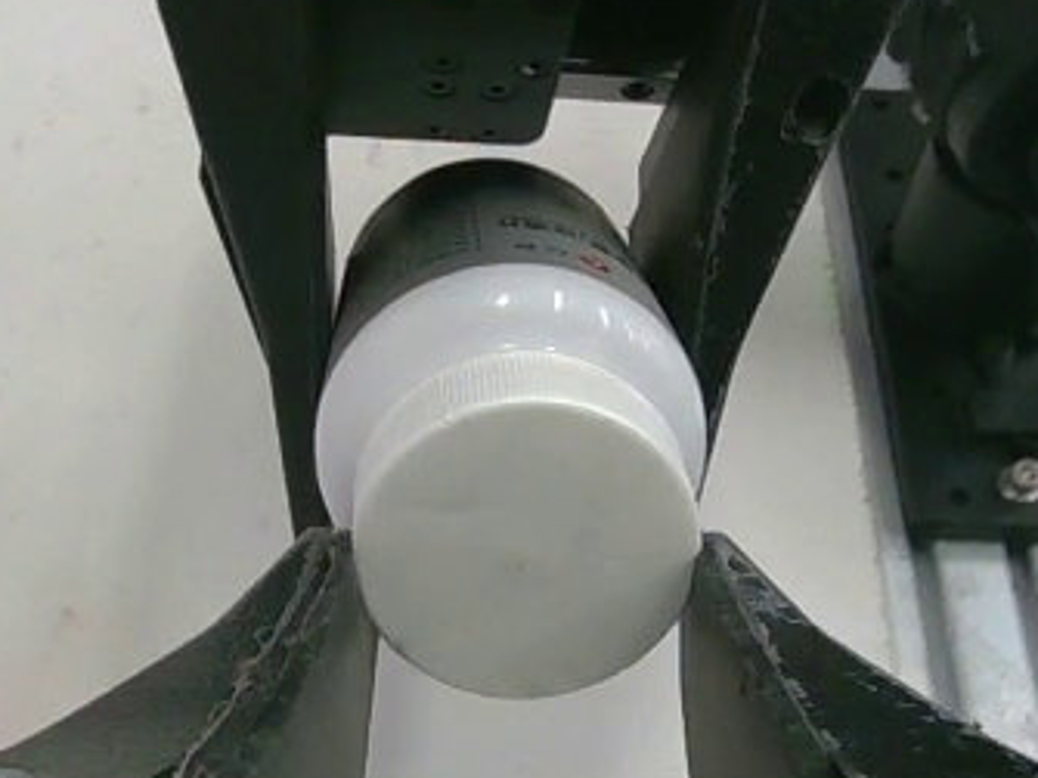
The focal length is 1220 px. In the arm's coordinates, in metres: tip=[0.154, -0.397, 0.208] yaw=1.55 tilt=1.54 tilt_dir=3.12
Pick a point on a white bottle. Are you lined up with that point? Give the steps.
White bottle: at (512, 435)
Where the gripper would land if it went straight down: (531, 562)
Error right in the image ~ -0.002 m
Error up in the image ~ 0.000 m
Image right, in the arm's axes = (cos(yaw), sin(yaw)) = (cos(1.55), sin(1.55)) = (0.021, 1.000)
Image up, in the arm's axes = (-sin(yaw), cos(yaw)) = (-1.000, 0.021)
Move = error right * image right + error up * image up = -0.002 * (0.021, 1.000) + 0.000 * (-1.000, 0.021) = (0.000, -0.002) m
Goal = tip + move = (0.154, -0.397) + (0.000, -0.002) = (0.154, -0.399) m
Length of the move = sqrt(0.000**2 + (-0.002)**2) = 0.002 m
Lined up (within 0.02 m)? 0.002 < 0.02, so yes
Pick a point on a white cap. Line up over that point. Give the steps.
White cap: at (525, 528)
Where the gripper would land if it went straight down: (531, 562)
Error right in the image ~ -0.001 m
Error up in the image ~ -0.006 m (measured in the arm's xy plane; from this camera angle, the point appears above the landing spot)
Image right, in the arm's axes = (cos(yaw), sin(yaw)) = (cos(1.55), sin(1.55)) = (0.021, 1.000)
Image up, in the arm's axes = (-sin(yaw), cos(yaw)) = (-1.000, 0.021)
Move = error right * image right + error up * image up = -0.001 * (0.021, 1.000) + (-0.006) * (-1.000, 0.021) = (0.006, -0.001) m
Goal = tip + move = (0.154, -0.397) + (0.006, -0.001) = (0.160, -0.398) m
Length of the move = sqrt(0.006**2 + (-0.001)**2) = 0.006 m
Already lined up (within 0.02 m)? 0.006 < 0.02, so yes
